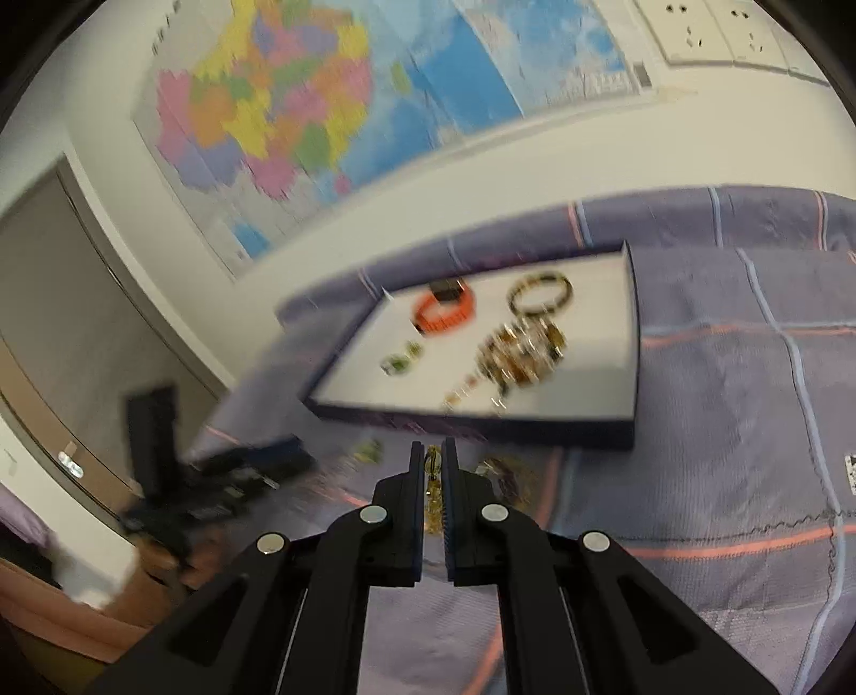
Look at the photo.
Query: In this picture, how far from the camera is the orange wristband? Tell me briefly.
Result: It's roughly 31.2 centimetres from the lens.
